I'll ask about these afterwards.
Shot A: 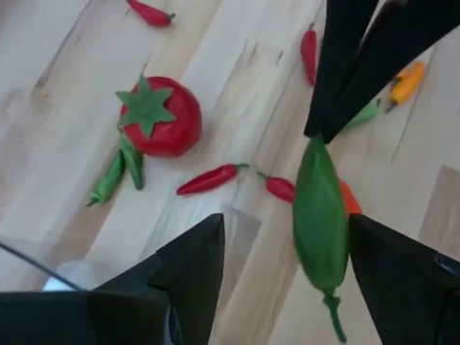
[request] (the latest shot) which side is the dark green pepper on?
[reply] Right
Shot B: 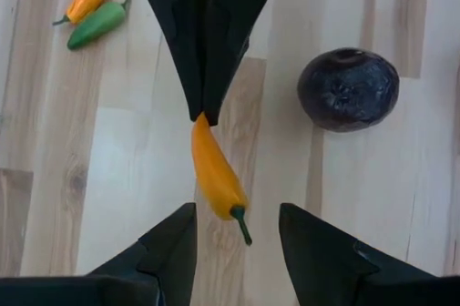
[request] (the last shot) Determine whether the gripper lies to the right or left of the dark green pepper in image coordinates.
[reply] Right
